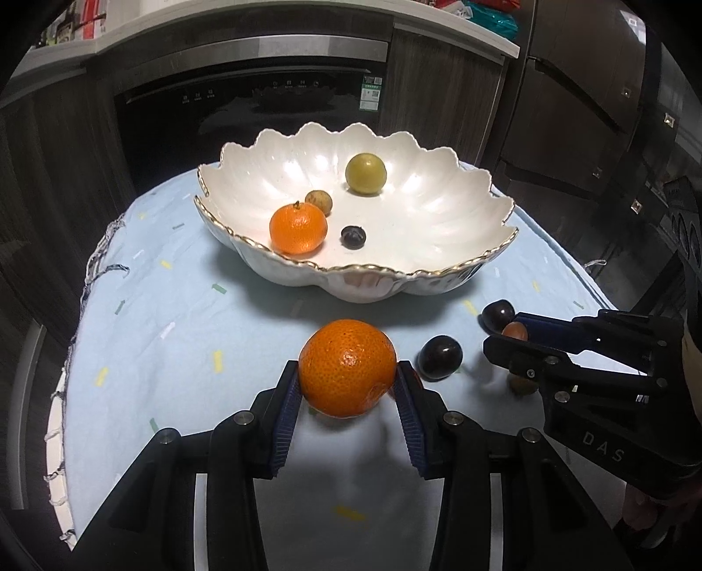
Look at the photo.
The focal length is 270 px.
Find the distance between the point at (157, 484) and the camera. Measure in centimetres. 4.2 cm
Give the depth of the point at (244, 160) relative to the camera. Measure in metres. 0.240 m
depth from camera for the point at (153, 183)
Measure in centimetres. 46.6 cm
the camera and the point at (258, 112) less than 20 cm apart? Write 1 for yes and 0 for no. 0
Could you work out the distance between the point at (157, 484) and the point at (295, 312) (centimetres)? 14.8 cm
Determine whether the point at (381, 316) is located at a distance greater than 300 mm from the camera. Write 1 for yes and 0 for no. 0
